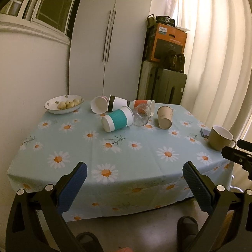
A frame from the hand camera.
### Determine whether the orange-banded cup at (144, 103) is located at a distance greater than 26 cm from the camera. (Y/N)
Y

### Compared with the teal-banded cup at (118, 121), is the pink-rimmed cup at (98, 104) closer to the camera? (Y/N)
N

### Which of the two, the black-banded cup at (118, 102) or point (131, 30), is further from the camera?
point (131, 30)

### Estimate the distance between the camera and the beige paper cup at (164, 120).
43.1 cm

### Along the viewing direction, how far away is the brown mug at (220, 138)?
32.2 cm

